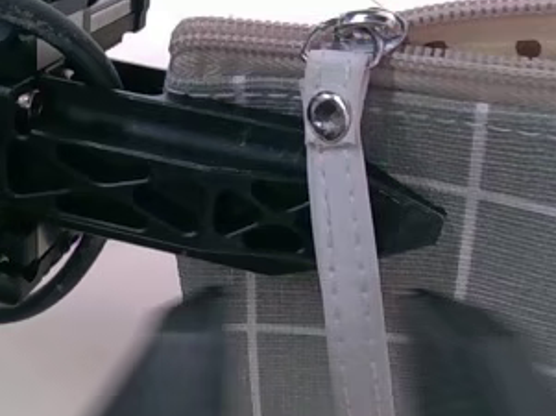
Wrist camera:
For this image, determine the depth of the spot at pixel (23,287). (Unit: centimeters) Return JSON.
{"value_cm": 13.3}
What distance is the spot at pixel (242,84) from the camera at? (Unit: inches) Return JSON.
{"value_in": 5.0}
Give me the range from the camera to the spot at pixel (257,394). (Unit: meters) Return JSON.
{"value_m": 0.153}
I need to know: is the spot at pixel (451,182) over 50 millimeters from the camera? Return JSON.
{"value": true}
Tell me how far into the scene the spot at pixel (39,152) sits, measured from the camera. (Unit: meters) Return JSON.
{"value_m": 0.121}
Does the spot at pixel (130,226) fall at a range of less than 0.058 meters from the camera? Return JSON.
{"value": false}
